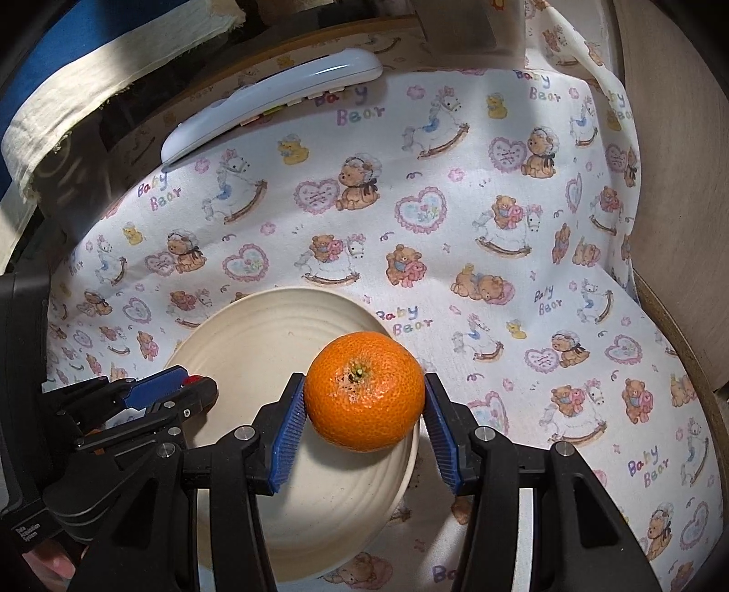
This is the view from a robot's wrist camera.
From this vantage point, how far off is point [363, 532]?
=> Approx. 91 millimeters.
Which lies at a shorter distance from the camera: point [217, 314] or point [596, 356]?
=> Point [596, 356].
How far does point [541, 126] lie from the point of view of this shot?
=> Approx. 133 millimeters.
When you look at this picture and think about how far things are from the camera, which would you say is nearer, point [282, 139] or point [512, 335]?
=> Point [282, 139].
